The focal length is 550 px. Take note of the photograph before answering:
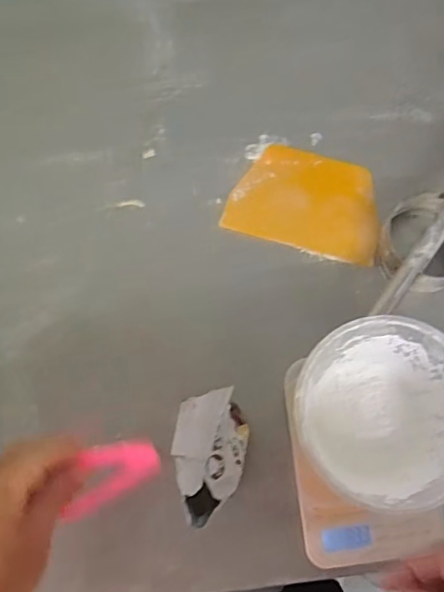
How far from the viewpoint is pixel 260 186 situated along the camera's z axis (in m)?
0.71

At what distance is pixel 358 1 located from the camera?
2.566 feet

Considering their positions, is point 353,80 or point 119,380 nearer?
point 119,380

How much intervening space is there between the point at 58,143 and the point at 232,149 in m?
0.23

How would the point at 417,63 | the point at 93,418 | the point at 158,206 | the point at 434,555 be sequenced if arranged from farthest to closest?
the point at 417,63, the point at 158,206, the point at 93,418, the point at 434,555

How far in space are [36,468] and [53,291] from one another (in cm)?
31.6

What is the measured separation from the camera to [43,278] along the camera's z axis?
69.0 cm

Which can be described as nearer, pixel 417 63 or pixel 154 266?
pixel 154 266

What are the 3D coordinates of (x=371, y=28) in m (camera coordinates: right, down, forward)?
(0.218, -0.390, 0.779)

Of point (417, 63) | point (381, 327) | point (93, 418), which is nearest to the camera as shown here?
point (381, 327)

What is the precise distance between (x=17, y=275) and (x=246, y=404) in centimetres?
32.4

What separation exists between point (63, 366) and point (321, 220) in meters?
0.36

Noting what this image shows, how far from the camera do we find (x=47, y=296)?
68.3 centimetres

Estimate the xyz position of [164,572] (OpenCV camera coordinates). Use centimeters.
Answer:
(-6.1, 29.5, 59.2)

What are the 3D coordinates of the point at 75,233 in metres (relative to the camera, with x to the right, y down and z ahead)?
(-0.184, -0.079, 0.703)

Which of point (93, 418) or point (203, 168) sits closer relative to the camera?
point (93, 418)

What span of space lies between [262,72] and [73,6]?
303mm

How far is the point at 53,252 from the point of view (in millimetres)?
697

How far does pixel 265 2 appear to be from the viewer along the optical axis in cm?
75.1

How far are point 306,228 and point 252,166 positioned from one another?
11.2cm

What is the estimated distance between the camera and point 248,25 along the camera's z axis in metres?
0.75

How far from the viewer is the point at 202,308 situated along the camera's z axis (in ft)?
2.24

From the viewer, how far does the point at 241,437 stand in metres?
0.57
